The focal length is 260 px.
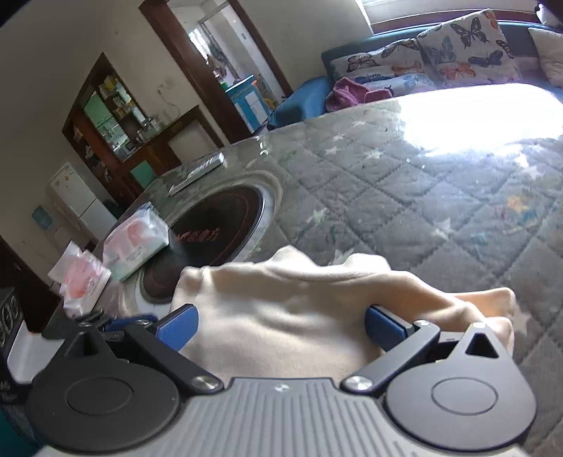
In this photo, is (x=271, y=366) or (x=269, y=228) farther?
(x=269, y=228)

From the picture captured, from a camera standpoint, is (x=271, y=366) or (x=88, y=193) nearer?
(x=271, y=366)

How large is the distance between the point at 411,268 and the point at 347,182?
14.4 cm

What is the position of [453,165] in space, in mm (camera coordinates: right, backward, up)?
(179, -221, 82)

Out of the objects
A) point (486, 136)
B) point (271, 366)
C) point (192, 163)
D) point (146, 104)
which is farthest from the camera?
point (146, 104)

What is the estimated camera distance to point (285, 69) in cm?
172.0

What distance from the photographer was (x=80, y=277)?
40.4 centimetres

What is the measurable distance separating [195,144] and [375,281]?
2811mm

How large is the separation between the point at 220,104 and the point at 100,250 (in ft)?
7.06

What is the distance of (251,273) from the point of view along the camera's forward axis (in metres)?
0.19

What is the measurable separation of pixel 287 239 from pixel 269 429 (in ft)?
0.76

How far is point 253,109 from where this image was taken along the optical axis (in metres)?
3.11

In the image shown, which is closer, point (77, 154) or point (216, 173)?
point (216, 173)

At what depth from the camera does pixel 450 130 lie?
0.26m

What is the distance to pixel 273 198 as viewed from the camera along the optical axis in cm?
34.7

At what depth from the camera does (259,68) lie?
356.7 centimetres

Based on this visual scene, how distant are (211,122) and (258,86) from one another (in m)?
1.80

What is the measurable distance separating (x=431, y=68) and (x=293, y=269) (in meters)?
1.70

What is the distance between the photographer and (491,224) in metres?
0.16

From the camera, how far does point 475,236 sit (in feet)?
0.52

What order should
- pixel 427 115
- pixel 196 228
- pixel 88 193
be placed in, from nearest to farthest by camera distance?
pixel 427 115 < pixel 196 228 < pixel 88 193

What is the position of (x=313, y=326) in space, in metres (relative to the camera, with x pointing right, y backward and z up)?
(0.018, -0.142, -0.047)

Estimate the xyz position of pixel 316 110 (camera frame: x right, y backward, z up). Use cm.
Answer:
(18.5, -126.4, 71.4)
